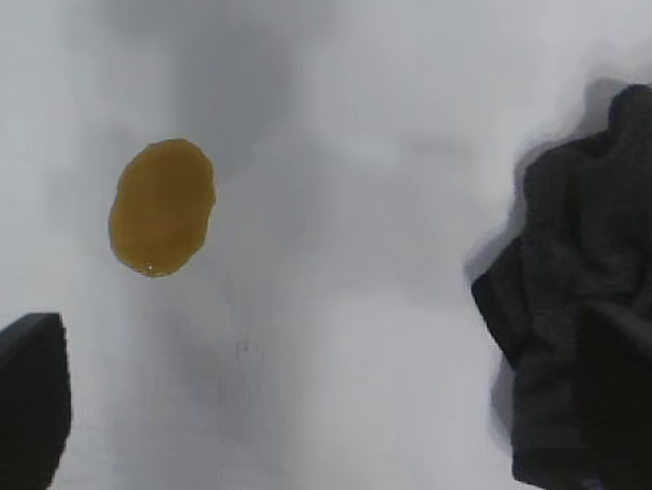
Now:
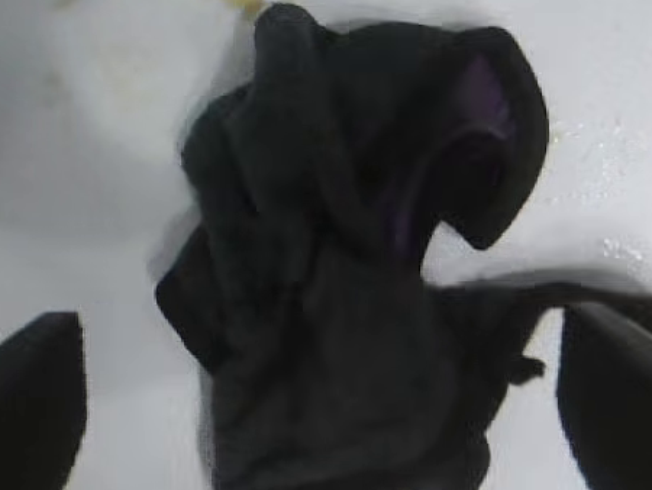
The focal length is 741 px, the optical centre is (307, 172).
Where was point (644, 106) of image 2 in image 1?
out of view
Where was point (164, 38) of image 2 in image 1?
[448, 52]
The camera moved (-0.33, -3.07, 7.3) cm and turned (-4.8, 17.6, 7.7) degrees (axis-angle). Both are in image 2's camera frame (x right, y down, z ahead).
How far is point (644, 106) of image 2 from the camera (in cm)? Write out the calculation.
In image 1: out of view, so can't triangulate
Depth: about 17.6 cm
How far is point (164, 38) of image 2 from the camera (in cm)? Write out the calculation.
In image 1: (448, 52)
Lens distortion: small
Without the rotation = (448, 52) rotated by (4.8, -17.6, -7.7) degrees = (197, -15)
Parallax in y = -15 - 38 = -53 px
Pixels from centre = -15 - 172 = -187 px
Depth = (focal length * move down - pixels from centre * move ahead) / parallax = (741 * (-3.07) - (-187) * 7.3) / (-53) = (-2274.87 - (-1365.1)) / (-53) = -909.77 / (-53) = 17.2 cm
